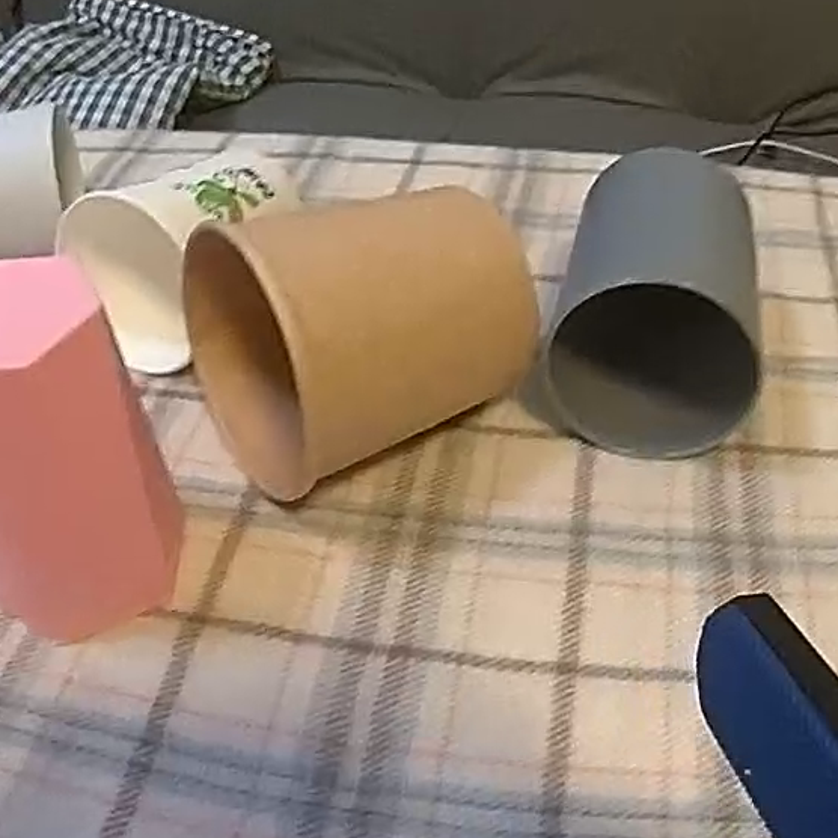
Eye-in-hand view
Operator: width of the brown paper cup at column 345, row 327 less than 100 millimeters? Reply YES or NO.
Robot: YES
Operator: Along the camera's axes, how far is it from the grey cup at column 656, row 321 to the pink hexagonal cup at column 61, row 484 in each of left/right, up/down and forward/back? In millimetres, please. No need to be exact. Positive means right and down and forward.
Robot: [-193, 41, -111]
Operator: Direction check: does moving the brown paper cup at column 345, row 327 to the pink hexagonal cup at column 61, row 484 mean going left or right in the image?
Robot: left
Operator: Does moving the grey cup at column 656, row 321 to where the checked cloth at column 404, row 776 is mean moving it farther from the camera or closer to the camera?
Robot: closer
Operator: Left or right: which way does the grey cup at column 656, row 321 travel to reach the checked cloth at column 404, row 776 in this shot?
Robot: left
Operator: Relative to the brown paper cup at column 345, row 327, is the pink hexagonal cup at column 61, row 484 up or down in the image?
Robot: down
